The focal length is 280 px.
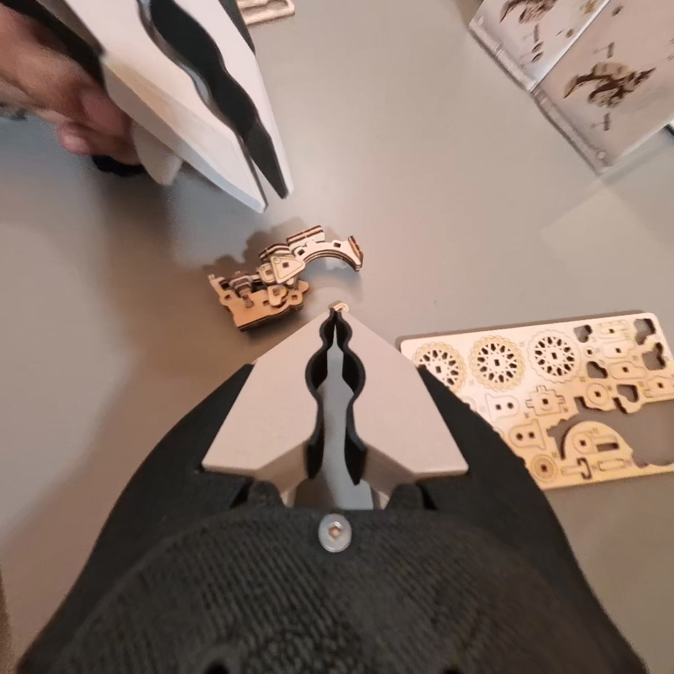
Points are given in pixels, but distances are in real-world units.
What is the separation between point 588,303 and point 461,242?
0.091 metres

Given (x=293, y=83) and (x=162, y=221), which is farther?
(x=293, y=83)

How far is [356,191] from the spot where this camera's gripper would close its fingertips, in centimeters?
10.4

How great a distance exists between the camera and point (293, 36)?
0.241 meters

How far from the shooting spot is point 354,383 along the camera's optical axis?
0.350 ft

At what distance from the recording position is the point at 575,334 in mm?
179

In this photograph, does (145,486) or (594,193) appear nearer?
(145,486)

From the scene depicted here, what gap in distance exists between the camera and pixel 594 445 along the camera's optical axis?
0.522ft

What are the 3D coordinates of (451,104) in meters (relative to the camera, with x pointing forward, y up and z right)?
(0.227, 0.187, 0.092)

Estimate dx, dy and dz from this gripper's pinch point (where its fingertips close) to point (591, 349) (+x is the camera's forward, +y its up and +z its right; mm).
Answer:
(22, -22, 157)

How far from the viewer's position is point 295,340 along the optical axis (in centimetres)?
10.7

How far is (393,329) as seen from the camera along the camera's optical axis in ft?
0.582

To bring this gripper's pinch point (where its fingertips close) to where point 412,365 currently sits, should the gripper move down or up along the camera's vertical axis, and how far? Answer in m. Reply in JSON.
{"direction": "down", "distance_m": 0.024}

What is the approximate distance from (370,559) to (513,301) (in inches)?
7.32

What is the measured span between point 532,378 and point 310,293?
144mm

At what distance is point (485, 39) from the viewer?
9.51 inches

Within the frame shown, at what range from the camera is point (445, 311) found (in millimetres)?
181

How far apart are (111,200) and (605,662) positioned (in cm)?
28.3

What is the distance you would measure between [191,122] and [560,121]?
0.888 feet

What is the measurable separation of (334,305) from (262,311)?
0.046 meters

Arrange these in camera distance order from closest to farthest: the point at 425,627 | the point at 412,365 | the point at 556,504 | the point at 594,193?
the point at 425,627 < the point at 412,365 < the point at 556,504 < the point at 594,193

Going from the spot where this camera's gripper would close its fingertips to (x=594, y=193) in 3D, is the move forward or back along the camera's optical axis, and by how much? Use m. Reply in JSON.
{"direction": "forward", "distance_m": 0.055}

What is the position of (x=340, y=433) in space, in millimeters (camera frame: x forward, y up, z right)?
(160, -54, 2)

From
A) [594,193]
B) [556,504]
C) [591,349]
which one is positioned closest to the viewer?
[556,504]

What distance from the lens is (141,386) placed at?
164 mm

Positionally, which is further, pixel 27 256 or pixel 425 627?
pixel 27 256

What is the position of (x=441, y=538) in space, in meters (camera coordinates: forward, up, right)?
(0.049, -0.035, 0.018)
